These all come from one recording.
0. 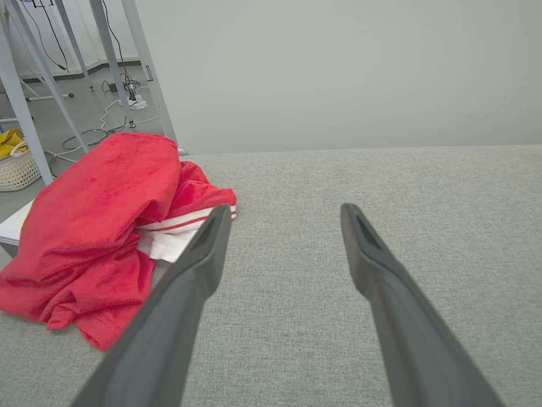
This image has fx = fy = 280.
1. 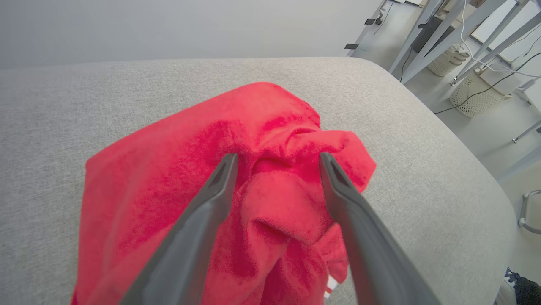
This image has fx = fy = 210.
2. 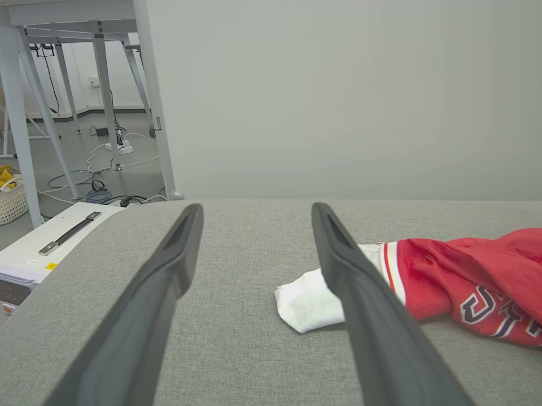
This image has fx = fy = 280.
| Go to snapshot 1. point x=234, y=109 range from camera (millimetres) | 128 |
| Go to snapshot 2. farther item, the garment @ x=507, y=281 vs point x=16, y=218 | point x=16, y=218 |
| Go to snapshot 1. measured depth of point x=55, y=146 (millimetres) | 163 |
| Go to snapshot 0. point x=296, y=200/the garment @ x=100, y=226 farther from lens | point x=296, y=200 |
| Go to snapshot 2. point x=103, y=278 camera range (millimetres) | 317 |
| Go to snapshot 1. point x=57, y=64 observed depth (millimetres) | 392 |
